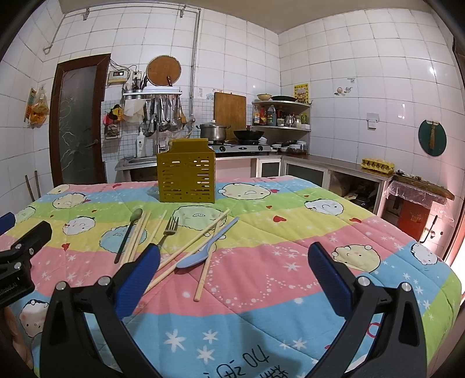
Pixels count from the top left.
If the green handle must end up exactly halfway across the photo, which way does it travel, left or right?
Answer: right
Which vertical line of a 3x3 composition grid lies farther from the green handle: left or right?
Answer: right
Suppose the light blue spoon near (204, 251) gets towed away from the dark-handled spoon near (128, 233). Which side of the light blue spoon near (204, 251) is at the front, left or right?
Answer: right
